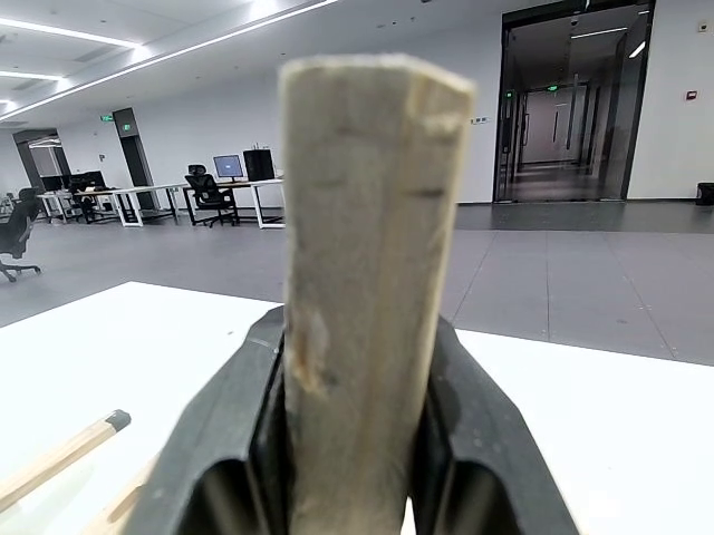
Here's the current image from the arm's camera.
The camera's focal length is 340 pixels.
[request] Depth estimate for the spot at (242, 352), please. [cm]
[reply] About 6.6 centimetres from the camera.
[request] Checking: how far is the spot at (340, 516) from my camera right now? [cm]
[reply] Looks like 6.3 centimetres.
[request] Work out how far the spot at (375, 301) is from the camera's viewpoint. [cm]
[reply] It's 5.3 centimetres away.
